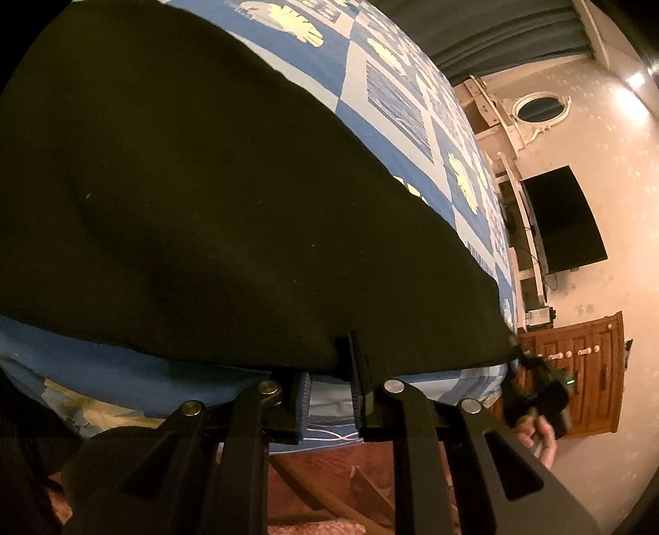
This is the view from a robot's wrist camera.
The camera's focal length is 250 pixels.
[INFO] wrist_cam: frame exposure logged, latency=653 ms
Q: Depth to the blue patterned sheet located at (391, 94), please. A rough figure will do.
A: 31 cm
Q: Does the camera see point (119, 223) from a shorter distance than point (534, 213)? (yes/no)
A: yes
Q: Distance from camera to point (500, 263): does it exceed 23 cm? (yes/no)
A: yes
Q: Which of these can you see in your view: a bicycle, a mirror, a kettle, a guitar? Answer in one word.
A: Mirror
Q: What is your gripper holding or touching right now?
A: The edge of a dark cloth
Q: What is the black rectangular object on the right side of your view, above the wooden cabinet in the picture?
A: It is a flat-screen TV.
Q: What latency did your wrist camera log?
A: 653 ms
Q: depth from camera for point (155, 417)
A rough figure will do.
A: 8 cm
